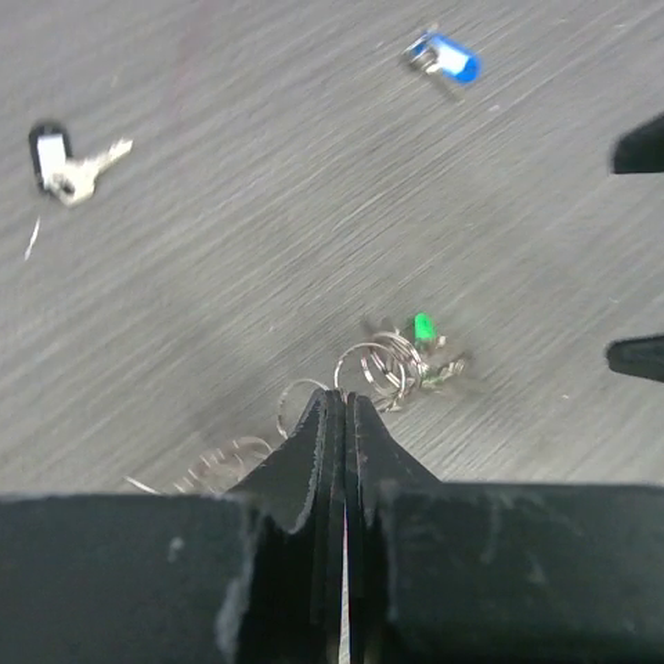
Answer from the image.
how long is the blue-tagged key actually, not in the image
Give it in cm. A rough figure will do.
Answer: 5cm
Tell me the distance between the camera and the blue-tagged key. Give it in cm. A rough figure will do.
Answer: 38cm
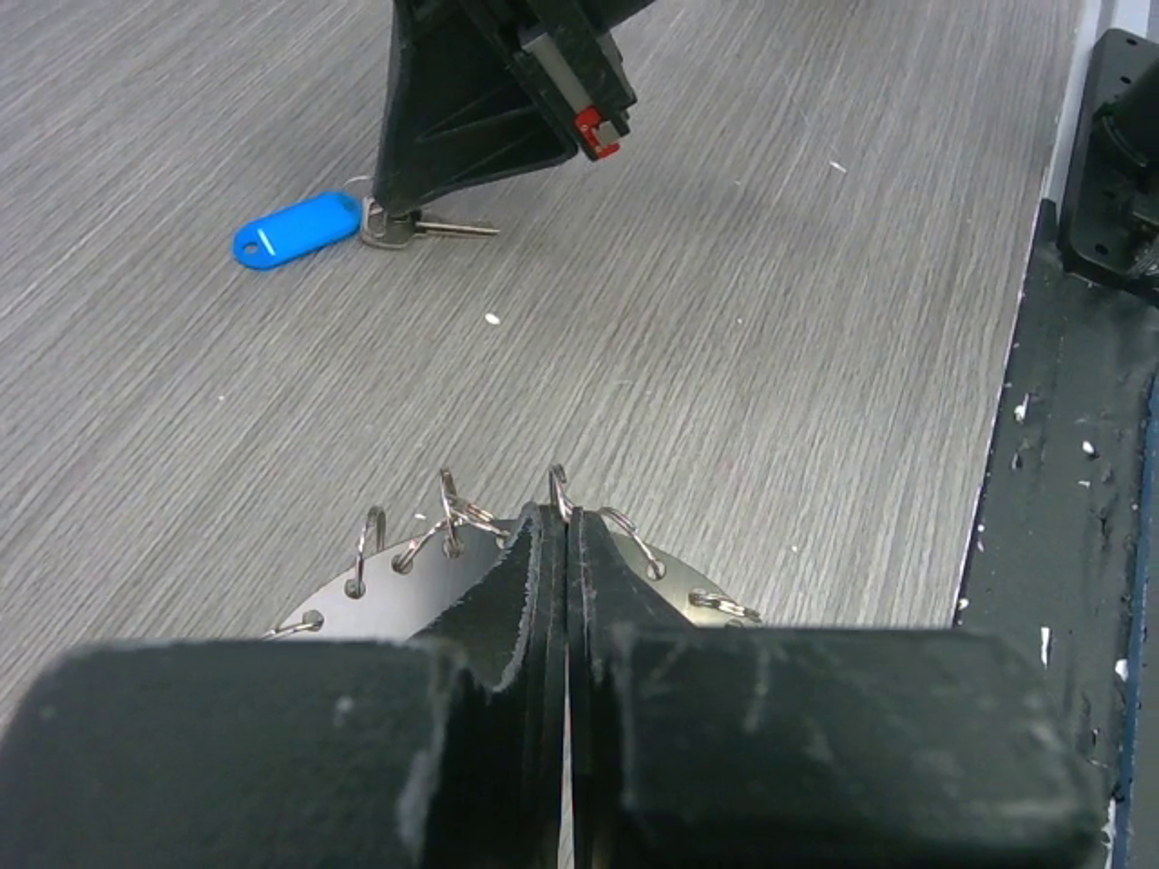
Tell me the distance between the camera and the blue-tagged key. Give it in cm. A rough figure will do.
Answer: 27cm
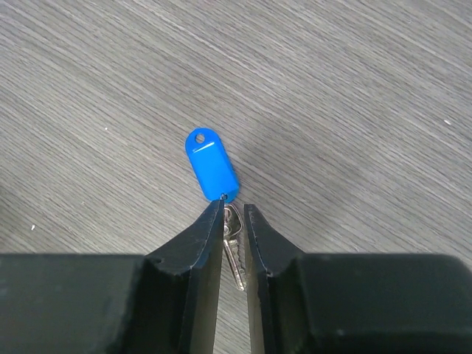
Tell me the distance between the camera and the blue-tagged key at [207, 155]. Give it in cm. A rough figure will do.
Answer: 18cm
